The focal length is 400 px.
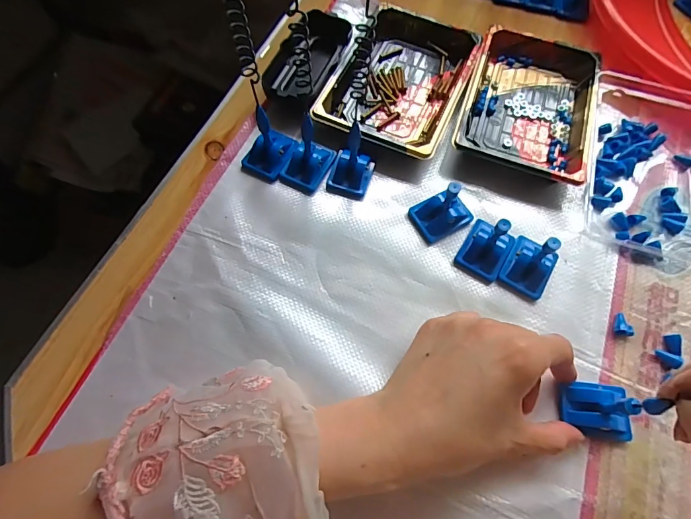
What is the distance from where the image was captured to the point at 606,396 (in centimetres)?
26.8

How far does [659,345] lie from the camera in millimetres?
294

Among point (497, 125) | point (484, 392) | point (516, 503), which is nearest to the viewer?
point (484, 392)

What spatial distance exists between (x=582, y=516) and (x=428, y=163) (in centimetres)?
27.1

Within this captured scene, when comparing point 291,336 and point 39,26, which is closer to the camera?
point 291,336

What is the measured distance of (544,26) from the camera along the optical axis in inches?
16.98

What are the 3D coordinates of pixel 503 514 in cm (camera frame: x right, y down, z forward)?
(9.5, 15.3, 24.8)

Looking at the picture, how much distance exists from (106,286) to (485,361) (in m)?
0.270

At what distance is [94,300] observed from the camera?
0.298 m

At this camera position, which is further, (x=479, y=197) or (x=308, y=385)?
(x=479, y=197)

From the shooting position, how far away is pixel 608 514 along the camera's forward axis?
251 mm

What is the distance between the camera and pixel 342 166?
0.334m

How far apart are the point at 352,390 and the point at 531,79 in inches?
13.50

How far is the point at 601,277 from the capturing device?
0.316 m

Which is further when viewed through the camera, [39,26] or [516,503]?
[39,26]

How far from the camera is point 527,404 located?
0.270 meters

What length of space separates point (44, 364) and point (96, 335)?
0.036 metres

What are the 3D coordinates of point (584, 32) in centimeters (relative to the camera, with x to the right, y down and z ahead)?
(25.6, -24.4, 42.7)

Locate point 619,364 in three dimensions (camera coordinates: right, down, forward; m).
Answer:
(0.196, 0.074, 0.290)

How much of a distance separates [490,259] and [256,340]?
0.601 feet

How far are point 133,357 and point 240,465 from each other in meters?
0.136

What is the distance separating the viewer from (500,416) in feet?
0.736

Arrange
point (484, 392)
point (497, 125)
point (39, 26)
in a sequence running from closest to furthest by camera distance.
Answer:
point (484, 392) → point (497, 125) → point (39, 26)
